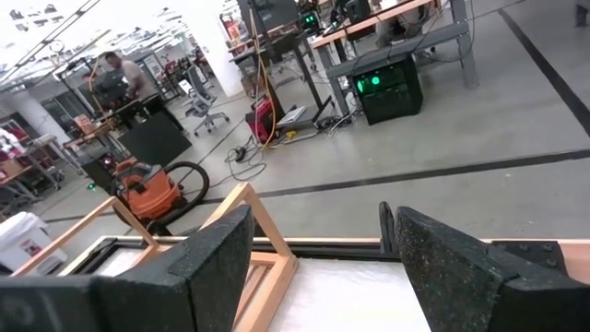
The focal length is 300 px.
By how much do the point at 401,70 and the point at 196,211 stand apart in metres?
2.396

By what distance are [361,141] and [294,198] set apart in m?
0.848

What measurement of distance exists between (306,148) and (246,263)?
3059mm

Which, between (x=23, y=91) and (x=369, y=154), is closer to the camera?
(x=369, y=154)

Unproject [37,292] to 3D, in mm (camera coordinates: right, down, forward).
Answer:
(-31, 15, 35)

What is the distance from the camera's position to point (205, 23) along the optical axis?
222.80 inches

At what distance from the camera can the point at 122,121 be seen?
508.8 cm

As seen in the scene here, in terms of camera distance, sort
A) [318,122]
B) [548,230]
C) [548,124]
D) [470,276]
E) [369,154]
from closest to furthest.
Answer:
[470,276]
[548,230]
[548,124]
[369,154]
[318,122]

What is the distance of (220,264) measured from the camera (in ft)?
0.243

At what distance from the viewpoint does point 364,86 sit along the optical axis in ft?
9.217

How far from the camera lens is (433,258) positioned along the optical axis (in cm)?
8.1

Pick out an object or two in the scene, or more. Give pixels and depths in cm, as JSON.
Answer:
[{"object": "green light", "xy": [375, 80], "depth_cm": 274.5}, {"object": "orange vacuum", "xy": [151, 193], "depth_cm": 329.9}, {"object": "person", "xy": [136, 78], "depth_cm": 500.7}]

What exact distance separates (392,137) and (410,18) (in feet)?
4.175

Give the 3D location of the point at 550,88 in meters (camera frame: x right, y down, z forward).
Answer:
(1.851, -0.583, 2.177)

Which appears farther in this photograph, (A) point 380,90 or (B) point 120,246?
(A) point 380,90

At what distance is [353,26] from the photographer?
2.711 metres

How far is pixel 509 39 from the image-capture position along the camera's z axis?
335.2 centimetres

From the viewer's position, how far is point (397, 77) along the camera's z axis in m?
2.653
